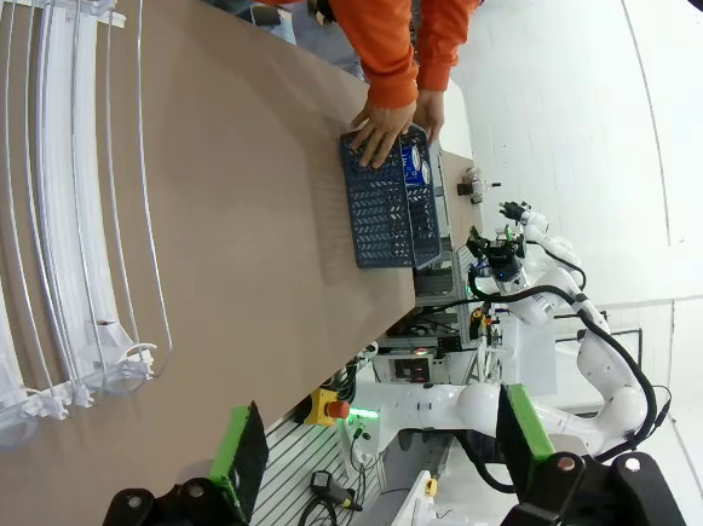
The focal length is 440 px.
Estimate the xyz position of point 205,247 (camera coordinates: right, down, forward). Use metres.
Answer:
(-0.176, -0.020, 0.506)

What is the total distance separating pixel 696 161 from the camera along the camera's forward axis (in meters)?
3.17

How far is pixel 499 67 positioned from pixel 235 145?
418.1 cm

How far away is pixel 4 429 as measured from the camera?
251 mm

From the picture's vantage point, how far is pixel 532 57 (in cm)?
379.3

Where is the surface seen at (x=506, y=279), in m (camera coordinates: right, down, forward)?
(0.408, 0.043, 1.103)

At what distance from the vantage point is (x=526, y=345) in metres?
2.56

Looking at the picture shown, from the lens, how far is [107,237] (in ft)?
1.24

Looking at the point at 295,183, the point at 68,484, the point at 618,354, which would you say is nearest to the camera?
the point at 68,484

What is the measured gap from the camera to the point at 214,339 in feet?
1.66

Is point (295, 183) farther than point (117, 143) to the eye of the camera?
Yes

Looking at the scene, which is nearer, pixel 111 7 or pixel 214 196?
pixel 111 7

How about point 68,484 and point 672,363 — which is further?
point 672,363

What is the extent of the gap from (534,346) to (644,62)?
124.15 inches

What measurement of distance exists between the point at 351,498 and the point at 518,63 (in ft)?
13.86

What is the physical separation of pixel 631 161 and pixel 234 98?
408.9 centimetres

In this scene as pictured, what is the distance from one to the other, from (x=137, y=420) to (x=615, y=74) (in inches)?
181.20

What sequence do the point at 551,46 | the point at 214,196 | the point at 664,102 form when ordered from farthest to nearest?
the point at 551,46
the point at 664,102
the point at 214,196

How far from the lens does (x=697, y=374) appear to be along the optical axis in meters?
3.23

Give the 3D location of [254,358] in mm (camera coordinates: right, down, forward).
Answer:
(-131, 128, 569)

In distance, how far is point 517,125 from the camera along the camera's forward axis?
12.919 feet

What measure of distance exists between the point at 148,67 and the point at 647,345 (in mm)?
4454

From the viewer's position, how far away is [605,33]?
3.45 metres
